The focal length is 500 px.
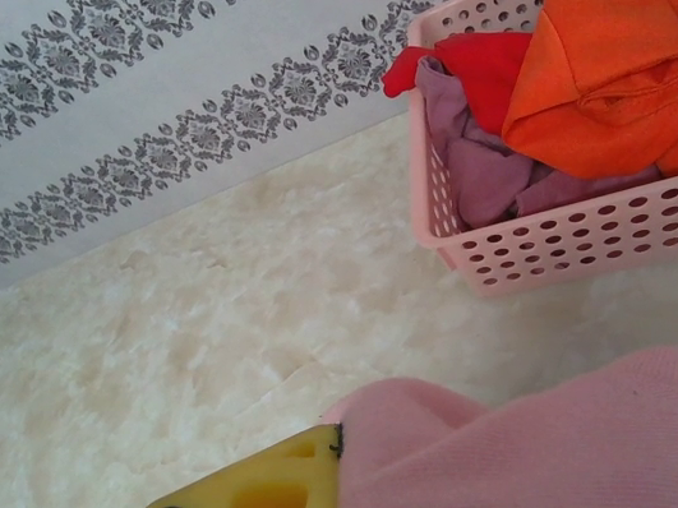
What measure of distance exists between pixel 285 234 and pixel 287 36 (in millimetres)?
180

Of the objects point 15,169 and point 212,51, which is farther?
point 15,169

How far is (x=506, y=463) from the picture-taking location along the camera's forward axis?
0.220 ft

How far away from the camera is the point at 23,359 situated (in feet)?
1.998

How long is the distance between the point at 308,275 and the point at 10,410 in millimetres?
394

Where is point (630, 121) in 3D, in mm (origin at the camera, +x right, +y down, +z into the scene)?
(152, -69, 259)

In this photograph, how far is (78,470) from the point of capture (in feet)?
1.471

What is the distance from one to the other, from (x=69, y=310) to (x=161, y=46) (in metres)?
0.349

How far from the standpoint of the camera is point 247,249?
0.508 m

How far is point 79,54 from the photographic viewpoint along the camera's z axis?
0.465 metres

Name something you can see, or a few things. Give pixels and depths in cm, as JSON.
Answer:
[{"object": "red shirt", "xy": [479, 59], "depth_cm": 31.7}, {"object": "mauve shirt", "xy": [479, 169], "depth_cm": 31.7}]

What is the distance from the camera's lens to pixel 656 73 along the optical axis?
24.6cm

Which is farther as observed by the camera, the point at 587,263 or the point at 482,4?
the point at 482,4

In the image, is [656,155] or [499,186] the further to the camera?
[499,186]

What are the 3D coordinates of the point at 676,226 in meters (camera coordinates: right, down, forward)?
(0.182, -0.015, 0.266)

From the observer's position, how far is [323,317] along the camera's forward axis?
1.333ft

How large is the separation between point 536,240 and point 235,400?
0.262 metres

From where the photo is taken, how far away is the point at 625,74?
0.802 feet
